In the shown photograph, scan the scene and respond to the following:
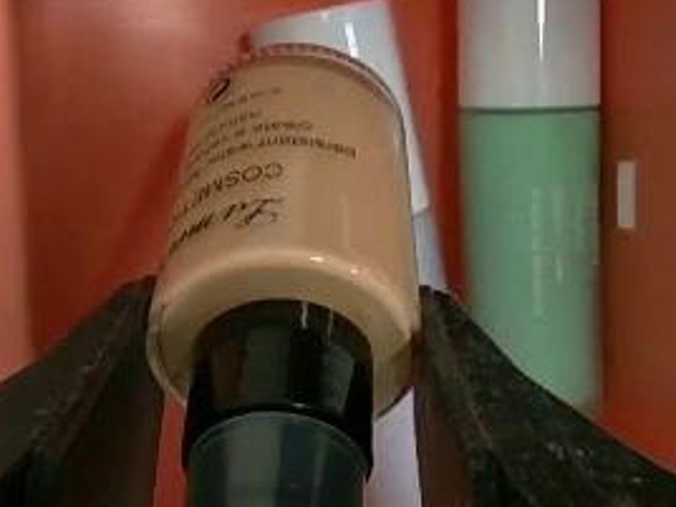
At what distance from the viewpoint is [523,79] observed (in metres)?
0.206

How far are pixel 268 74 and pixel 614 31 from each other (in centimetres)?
8.8

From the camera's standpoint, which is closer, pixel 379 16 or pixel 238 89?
pixel 238 89

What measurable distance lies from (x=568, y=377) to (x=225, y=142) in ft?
0.342

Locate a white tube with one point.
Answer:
(339, 36)

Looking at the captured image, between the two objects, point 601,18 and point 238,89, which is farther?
point 601,18

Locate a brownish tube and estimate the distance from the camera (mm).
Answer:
(293, 213), 130 mm

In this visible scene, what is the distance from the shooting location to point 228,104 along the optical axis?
156mm

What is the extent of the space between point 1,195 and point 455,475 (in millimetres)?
95

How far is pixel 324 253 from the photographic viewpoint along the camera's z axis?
124mm

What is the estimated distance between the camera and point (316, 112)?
15.0 cm

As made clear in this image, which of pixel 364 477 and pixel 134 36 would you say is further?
pixel 134 36

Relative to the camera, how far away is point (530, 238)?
210mm

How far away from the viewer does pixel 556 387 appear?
21.5 centimetres

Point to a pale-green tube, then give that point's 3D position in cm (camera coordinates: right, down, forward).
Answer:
(530, 187), at (4.1, -1.4, 20.9)

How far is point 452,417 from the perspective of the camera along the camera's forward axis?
3.84 inches

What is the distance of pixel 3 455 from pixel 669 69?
0.155 m

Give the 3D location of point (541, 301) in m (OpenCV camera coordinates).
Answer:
(0.043, 0.010, 0.211)

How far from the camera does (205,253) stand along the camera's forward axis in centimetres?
12.6

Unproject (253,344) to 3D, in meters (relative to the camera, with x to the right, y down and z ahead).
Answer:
(-0.010, 0.011, 0.119)
